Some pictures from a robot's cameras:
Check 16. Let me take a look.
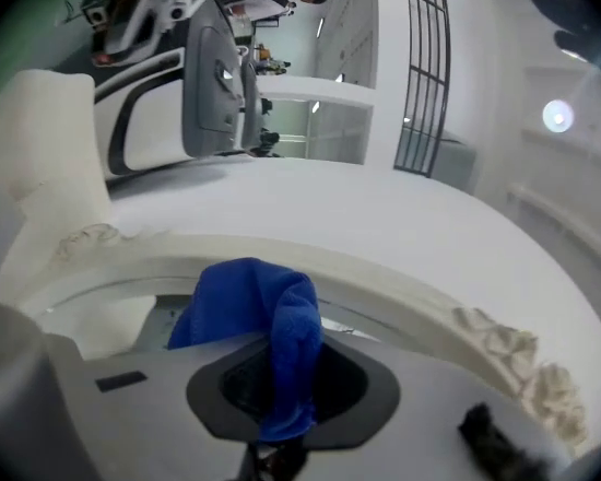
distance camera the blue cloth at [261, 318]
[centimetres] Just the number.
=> 10.4
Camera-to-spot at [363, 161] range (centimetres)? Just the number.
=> 210.7
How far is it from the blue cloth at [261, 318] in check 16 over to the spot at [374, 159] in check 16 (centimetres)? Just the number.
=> 251.3
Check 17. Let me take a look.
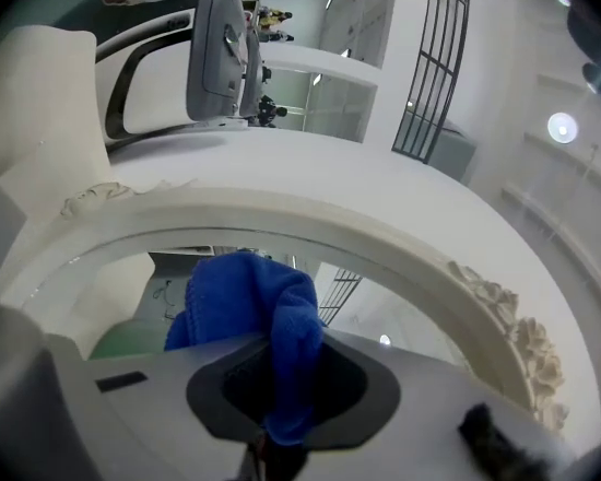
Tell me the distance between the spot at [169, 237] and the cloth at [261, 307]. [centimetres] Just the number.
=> 17.2
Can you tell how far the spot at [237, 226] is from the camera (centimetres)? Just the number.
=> 19.5
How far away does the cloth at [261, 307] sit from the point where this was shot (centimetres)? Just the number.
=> 10.6
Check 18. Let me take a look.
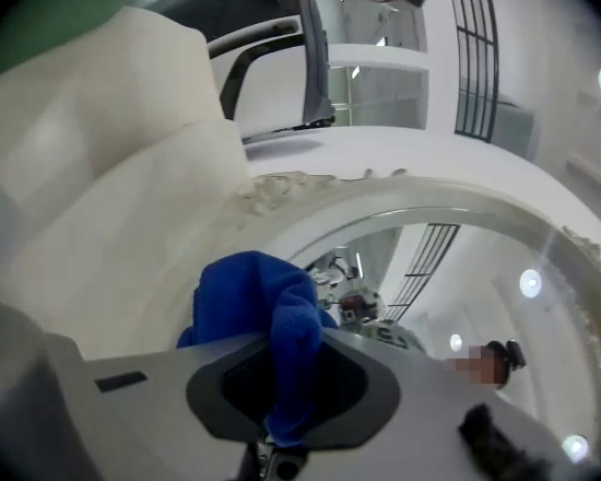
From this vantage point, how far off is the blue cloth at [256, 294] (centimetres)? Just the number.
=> 10.9
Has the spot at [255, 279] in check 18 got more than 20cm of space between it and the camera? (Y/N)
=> N
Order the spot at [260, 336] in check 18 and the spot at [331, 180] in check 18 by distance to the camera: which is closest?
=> spot at [260, 336] in check 18
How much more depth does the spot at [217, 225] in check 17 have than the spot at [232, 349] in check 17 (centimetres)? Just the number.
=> 12.0
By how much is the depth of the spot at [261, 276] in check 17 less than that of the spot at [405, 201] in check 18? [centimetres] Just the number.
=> 10.2
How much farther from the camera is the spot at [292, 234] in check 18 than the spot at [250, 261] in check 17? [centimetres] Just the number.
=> 5.2
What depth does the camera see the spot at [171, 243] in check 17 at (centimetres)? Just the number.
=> 18.7
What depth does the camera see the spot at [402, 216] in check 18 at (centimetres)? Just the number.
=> 22.7
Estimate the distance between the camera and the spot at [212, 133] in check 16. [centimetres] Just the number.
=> 50.6
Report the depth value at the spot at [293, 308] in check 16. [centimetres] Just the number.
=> 8.9
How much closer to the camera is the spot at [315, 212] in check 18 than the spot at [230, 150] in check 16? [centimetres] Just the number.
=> 48.7
